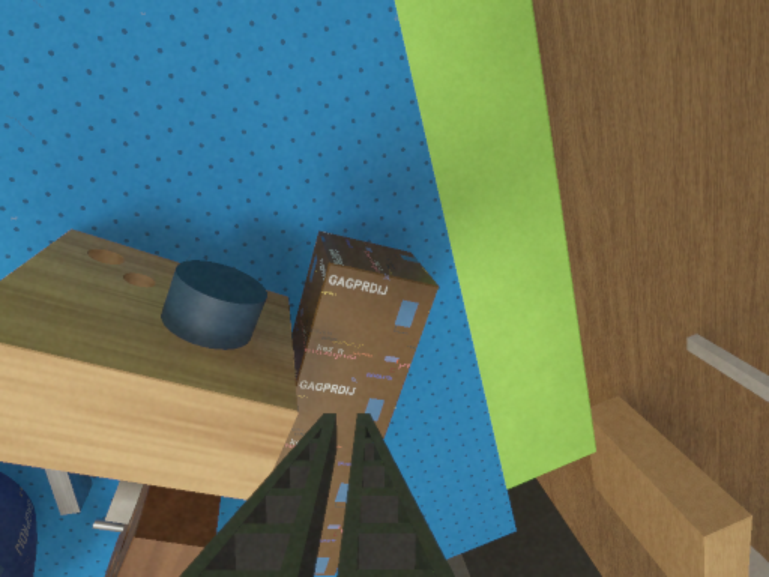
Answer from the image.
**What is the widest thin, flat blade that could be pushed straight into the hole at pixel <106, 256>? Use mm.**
16

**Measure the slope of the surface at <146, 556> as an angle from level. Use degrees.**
0

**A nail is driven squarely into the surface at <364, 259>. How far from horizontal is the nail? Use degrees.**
0

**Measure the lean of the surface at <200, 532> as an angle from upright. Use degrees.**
0

